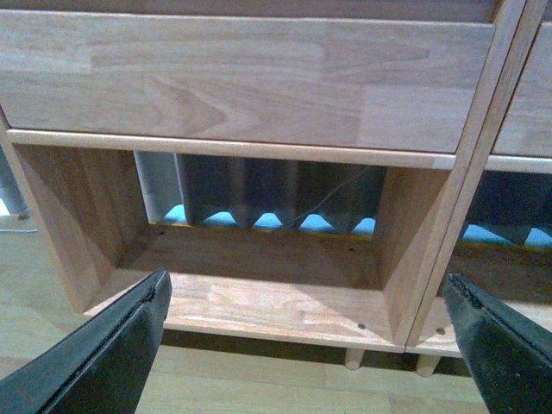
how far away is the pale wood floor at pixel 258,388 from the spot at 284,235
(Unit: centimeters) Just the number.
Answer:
35.5
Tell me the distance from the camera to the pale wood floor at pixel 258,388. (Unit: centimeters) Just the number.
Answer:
62.8
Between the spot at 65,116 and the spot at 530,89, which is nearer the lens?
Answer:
spot at 530,89
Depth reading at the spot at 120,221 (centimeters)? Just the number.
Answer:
72.1
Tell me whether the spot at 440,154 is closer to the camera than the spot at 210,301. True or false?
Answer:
True
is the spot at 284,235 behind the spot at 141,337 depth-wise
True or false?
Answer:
True
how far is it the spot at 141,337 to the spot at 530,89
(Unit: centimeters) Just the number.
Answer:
43.7
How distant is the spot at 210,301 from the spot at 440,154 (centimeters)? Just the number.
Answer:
47.0
